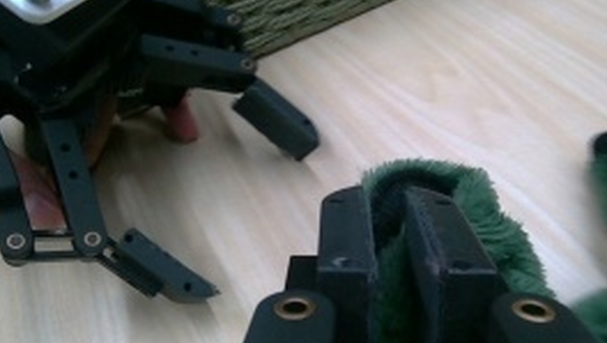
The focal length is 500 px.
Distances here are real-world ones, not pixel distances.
- Length of the straight line joining the spot at column 562, row 104 and the spot at column 293, row 238?
- My estimate is 14.4 cm.
- What distance is the spot at column 546, row 194 from the camera at?
- Roughly 20.3 cm from the viewpoint.
- Could you work out the distance between the spot at column 546, row 194 and the spot at column 109, row 77?
- Close to 18.3 cm.
- Measure the straight-line distance from the spot at column 589, row 240 to the spot at column 260, row 249.
- 13.3 cm
- Depth to the spot at column 109, row 77, please.
- 20.2 cm or so.
- What depth would a depth sensor at the camera report for the spot at column 562, row 104?
- Roughly 23.4 cm from the viewpoint.
- What is the distance between the camera and the spot at column 589, row 240?
- Somewhere near 18.5 cm.
